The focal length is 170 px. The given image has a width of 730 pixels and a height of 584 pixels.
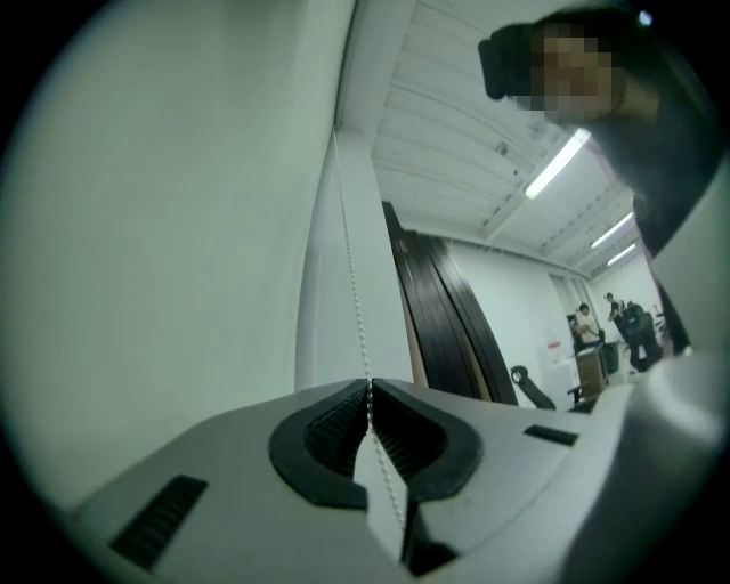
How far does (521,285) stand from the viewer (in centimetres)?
203.0

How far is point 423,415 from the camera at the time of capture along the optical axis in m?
0.060

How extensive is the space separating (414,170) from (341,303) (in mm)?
1660

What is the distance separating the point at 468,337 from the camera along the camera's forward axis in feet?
1.852

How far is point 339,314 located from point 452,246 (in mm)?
2213

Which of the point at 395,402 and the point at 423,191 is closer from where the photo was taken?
the point at 395,402

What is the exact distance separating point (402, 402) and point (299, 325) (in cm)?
27.7

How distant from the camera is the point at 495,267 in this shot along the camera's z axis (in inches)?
81.95

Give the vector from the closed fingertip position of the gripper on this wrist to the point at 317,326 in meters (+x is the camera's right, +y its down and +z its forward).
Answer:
(-0.098, 0.013, 0.205)

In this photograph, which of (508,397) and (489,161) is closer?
(508,397)

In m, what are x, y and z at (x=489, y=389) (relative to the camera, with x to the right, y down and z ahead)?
(0.445, 0.351, 0.488)

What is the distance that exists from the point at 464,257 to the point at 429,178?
1.103m

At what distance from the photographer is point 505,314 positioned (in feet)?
5.589

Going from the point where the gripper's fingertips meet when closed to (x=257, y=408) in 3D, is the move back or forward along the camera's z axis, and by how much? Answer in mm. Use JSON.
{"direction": "back", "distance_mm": 52}

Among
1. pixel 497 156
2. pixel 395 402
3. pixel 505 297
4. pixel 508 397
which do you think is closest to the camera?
pixel 395 402

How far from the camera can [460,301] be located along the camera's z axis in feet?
2.064

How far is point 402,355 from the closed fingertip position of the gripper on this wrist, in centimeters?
23.7

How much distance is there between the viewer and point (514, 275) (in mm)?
2106

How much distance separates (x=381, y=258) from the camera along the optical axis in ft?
1.389

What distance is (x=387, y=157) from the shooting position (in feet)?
4.228

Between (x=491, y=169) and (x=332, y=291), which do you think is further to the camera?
(x=491, y=169)

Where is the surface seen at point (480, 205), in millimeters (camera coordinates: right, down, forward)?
(1405, -1052, 1741)

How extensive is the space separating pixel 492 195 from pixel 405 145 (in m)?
1.218

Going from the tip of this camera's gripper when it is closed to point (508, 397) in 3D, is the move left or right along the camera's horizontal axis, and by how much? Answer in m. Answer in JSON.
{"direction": "right", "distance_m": 0.535}

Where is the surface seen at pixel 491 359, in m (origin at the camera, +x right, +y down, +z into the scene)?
(0.472, 0.257, 0.539)

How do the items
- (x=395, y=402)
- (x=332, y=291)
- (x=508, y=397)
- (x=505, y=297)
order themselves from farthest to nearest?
1. (x=505, y=297)
2. (x=508, y=397)
3. (x=332, y=291)
4. (x=395, y=402)

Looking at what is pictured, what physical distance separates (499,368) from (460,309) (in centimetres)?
28.2
